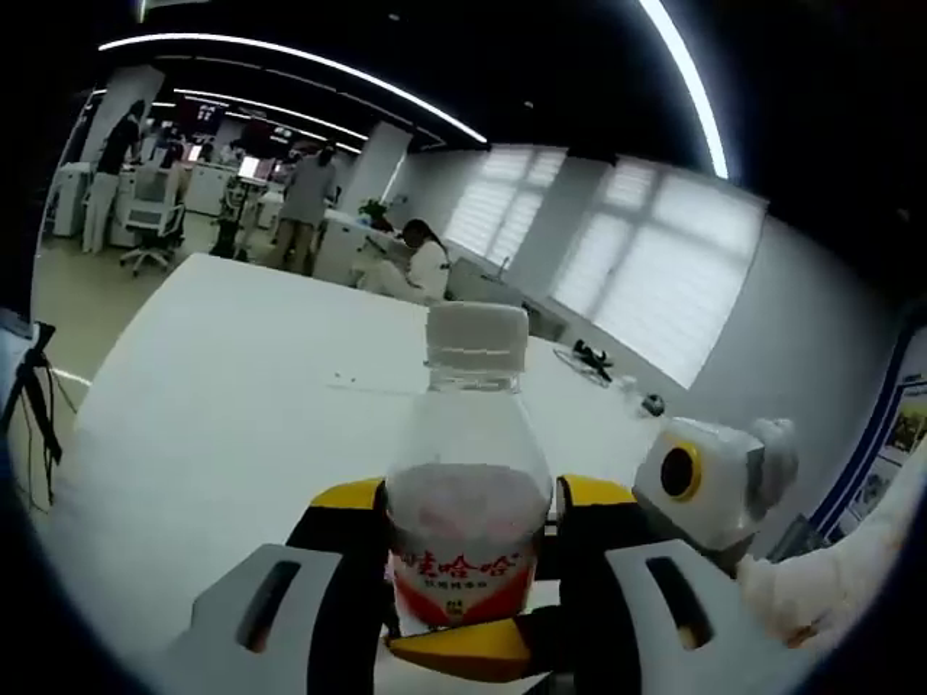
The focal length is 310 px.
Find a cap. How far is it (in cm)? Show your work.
Pixel: (474, 336)
Opposite edges: (426, 333), (527, 340)
Apparent span = √((527 - 426)² + (340 - 333)²) = 101 px
Real span ≈ 3.1 cm
Distance = focal length × real span / apparent span = 310 × 3.1 / 101 = 9.5 cm
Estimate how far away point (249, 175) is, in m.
2.20
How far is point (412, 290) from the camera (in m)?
2.27
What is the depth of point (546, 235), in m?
3.37
